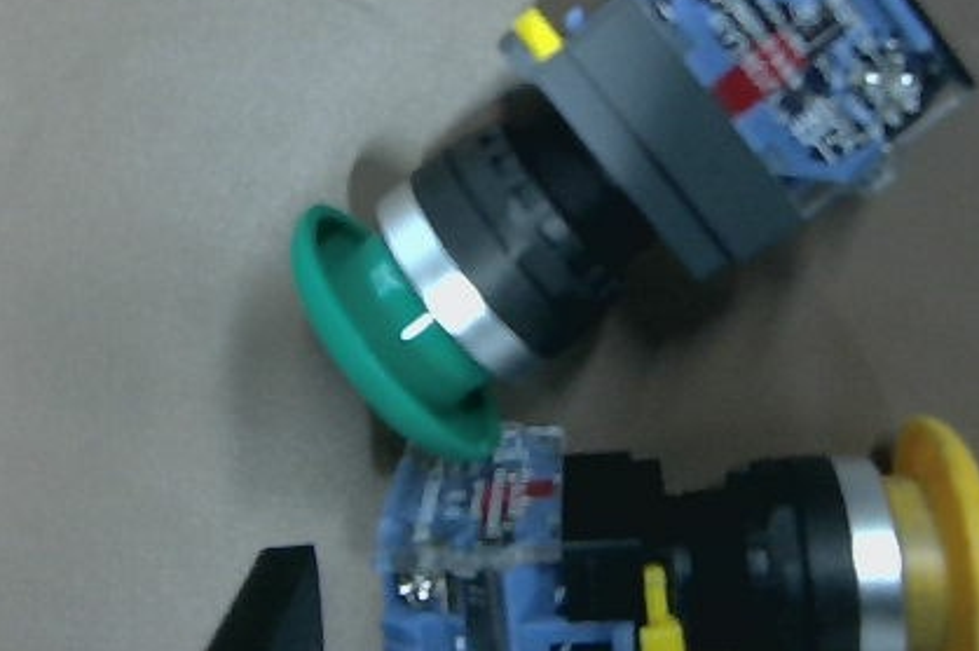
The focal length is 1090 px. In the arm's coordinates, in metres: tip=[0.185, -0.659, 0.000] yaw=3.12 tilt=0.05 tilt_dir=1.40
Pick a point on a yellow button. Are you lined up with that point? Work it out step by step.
Yellow button: pixel (717, 593)
Spot straight below the gripper: (643, 564)
Error right in the picture ~ 0.008 m
Error up in the picture ~ 0.011 m (as if seen from straight overhead; perspective puts the point's pixel below the landing spot)
Picture right, in the arm's axes = (cos(yaw), sin(yaw)) = (cos(3.12), sin(3.12)) = (-1.000, 0.022)
Picture up, in the arm's axes = (-sin(yaw), cos(yaw)) = (-0.022, -1.000)
Move = error right * picture right + error up * picture up = 0.008 * (-1.000, 0.022) + 0.011 * (-0.022, -1.000) = (-0.008, -0.011) m
Goal = tip + move = (0.185, -0.659) + (-0.008, -0.011) = (0.177, -0.670) m
Distance to move = sqrt((-0.008)**2 + (-0.011)**2) = 0.014 m
Lined up (within 0.02 m)? 0.014 < 0.02, so yes
